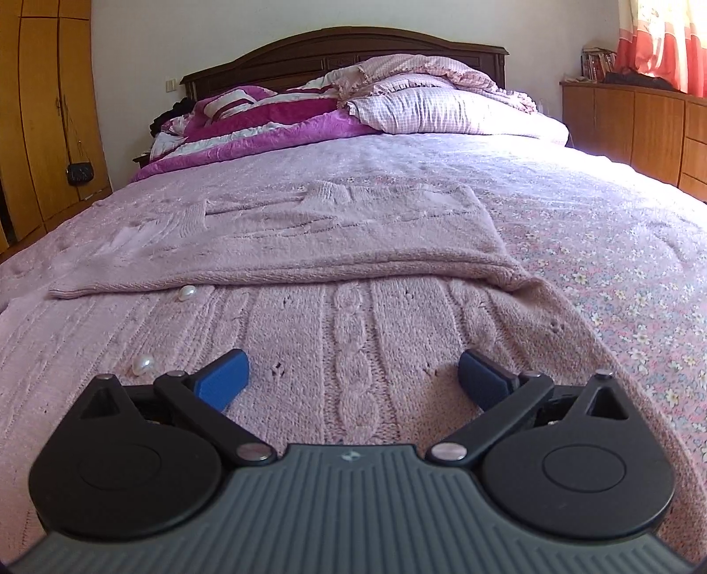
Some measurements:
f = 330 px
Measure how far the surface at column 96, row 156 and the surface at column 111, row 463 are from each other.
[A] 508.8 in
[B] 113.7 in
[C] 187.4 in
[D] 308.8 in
B
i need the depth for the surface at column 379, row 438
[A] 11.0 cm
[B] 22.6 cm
A
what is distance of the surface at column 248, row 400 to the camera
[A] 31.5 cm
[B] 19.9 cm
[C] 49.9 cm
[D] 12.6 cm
D
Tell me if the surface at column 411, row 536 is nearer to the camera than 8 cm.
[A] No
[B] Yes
B
